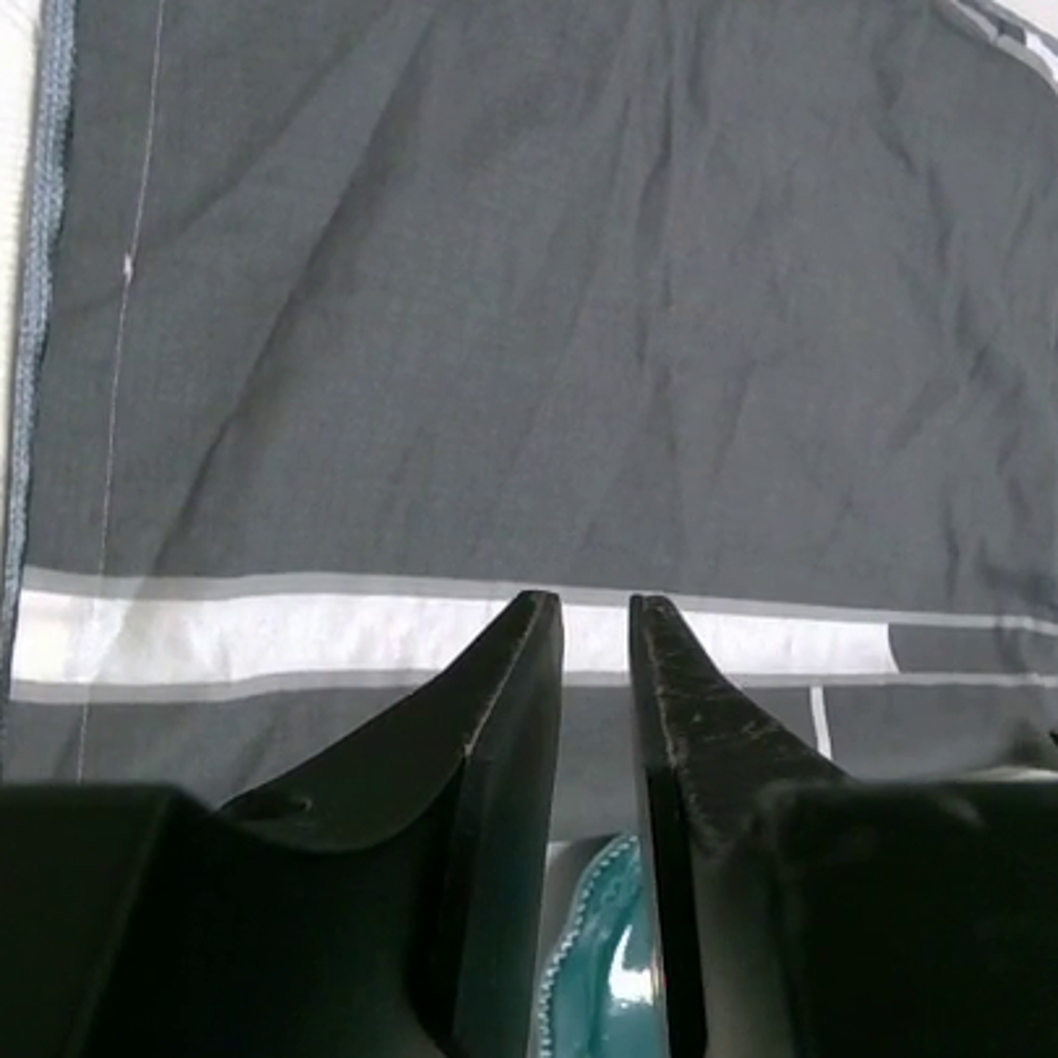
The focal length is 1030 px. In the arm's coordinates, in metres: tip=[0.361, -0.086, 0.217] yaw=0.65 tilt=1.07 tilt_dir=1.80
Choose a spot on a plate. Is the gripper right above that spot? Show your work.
Plate: pixel (609, 983)
Spot straight below the gripper: (224, 576)
Error right in the image ≈ 0.140 m
Error up in the image ≈ -0.158 m
Image right, in the arm's axes = (cos(yaw), sin(yaw)) = (cos(0.65), sin(0.65)) = (0.796, 0.605)
Image up, in the arm's axes = (-sin(yaw), cos(yaw)) = (-0.605, 0.796)
Move = error right * image right + error up * image up = 0.140 * (0.796, 0.605) + (-0.158) * (-0.605, 0.796) = (0.207, -0.041) m
Goal = tip + move = (0.361, -0.086) + (0.207, -0.041) = (0.568, -0.127) m
Length of the move = sqrt(0.207^2 + (-0.041)^2) = 0.211 m
Lined up (within 0.02 m)? 0.211 >= 0.02, so no
